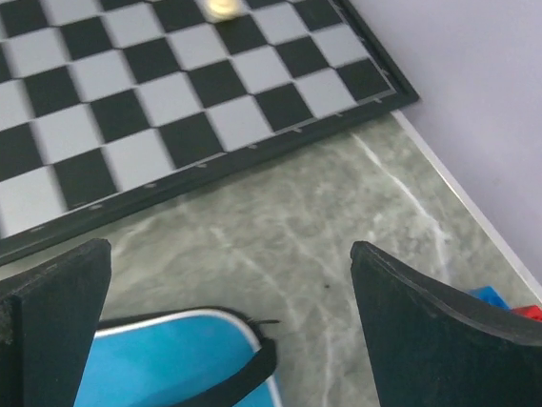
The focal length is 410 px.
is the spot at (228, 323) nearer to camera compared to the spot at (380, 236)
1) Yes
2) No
1) Yes

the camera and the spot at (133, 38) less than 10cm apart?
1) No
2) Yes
1) No

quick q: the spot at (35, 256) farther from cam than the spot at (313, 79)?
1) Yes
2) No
2) No

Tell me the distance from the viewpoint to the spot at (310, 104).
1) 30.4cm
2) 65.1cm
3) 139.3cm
1) 30.4cm

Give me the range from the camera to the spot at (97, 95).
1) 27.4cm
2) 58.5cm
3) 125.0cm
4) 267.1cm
1) 27.4cm

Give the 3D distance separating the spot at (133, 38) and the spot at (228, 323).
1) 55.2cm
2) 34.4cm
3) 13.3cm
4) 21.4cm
4) 21.4cm

